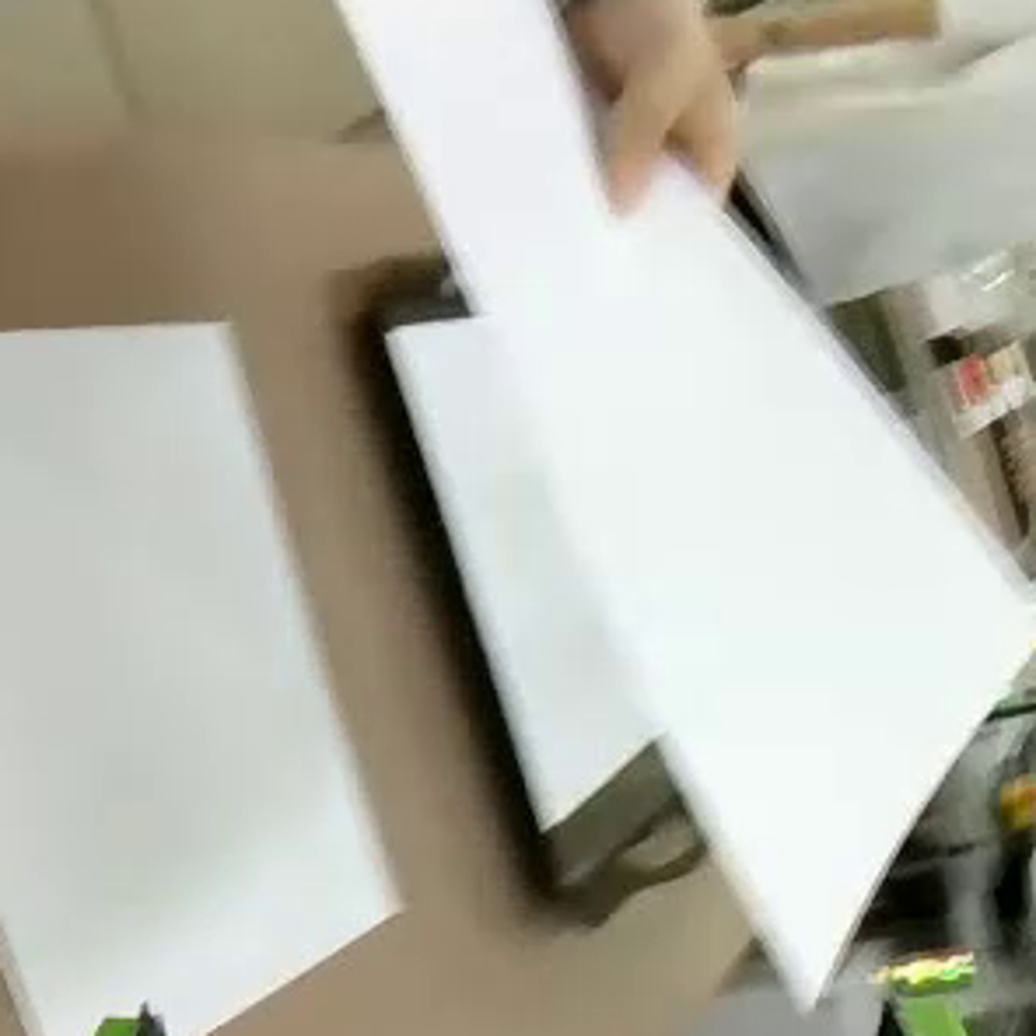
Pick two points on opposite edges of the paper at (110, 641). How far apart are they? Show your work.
True size ~ 29.8 cm
Edges: (21, 332), (222, 1025)
Apparent size = sqrt((222 - 21)**2 + (1025 - 332)**2) = 722 px
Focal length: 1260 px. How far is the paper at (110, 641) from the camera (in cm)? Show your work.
Depth = focal length * true size / apparent size = 1260 * 29.8 / 722 = 52.0 cm
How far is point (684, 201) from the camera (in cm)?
43.4
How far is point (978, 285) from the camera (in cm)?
232.1
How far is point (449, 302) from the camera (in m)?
0.75
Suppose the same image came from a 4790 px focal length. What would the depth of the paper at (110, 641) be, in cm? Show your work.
Depth = focal length * true size / apparent size = 4790 * 29.8 / 722 = 197.7 cm
